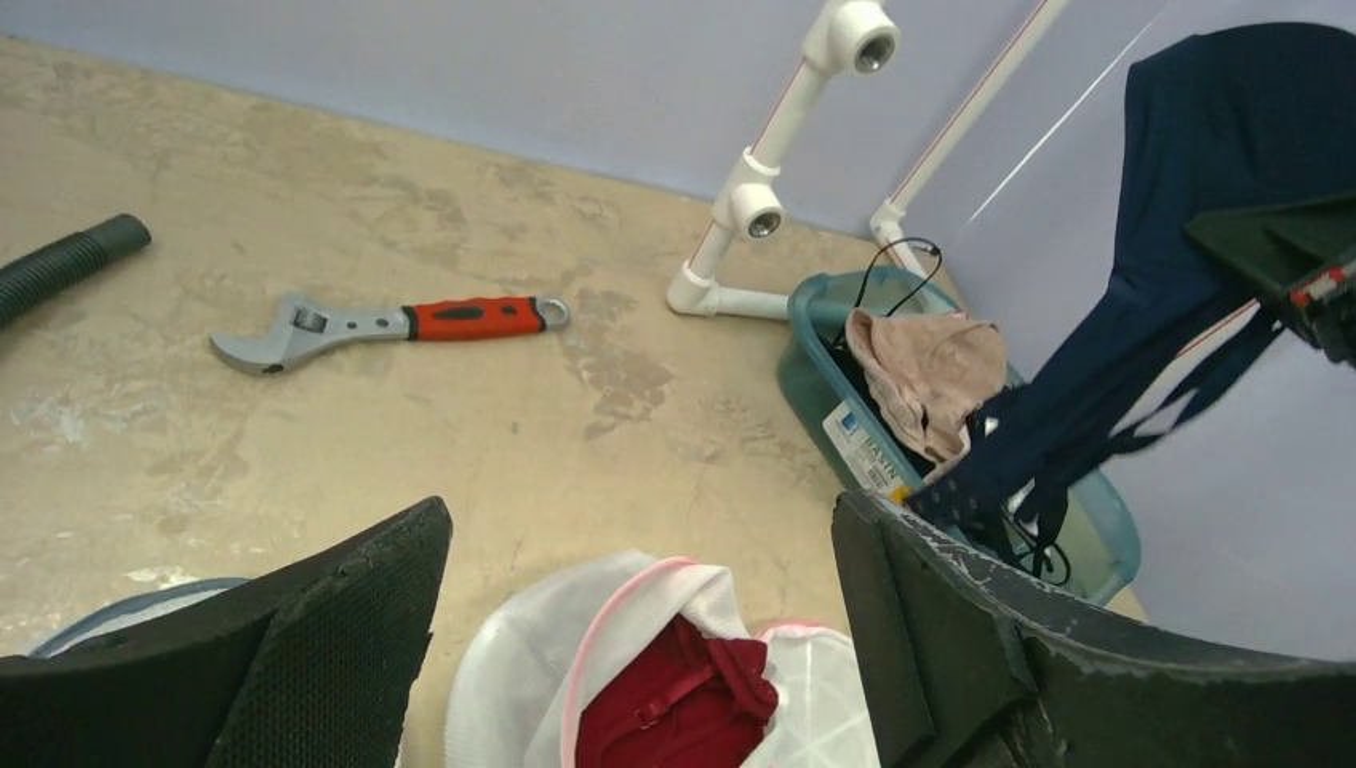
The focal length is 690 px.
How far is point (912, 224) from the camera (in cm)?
95.0
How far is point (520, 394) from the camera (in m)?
0.523
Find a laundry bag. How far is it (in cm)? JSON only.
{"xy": [562, 639], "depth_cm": 37.5}
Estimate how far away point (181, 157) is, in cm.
52.0
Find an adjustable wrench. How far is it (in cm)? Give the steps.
Pixel: (312, 328)
Opposite edges: (212, 344), (510, 297)
Size in the image = sqrt((510 - 212)^2 + (344 - 297)^2) = 302 px
True size: about 20.5 cm
Depth = focal length * true size / size in the image = 690 * 20.5 / 302 = 46.8 cm
